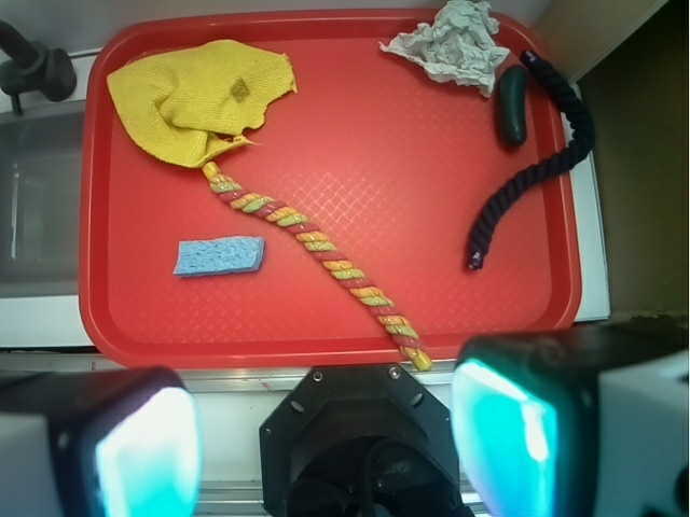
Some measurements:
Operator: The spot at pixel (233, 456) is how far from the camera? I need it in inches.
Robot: 10.8 in.
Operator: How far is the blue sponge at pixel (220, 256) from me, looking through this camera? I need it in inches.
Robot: 10.7 in.
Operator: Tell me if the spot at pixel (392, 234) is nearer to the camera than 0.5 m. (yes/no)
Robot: Yes.
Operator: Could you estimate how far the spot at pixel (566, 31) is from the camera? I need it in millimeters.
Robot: 268 mm.
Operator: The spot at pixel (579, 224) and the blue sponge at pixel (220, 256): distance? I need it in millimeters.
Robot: 299 mm.
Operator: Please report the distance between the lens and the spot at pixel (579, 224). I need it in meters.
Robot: 0.292 m.
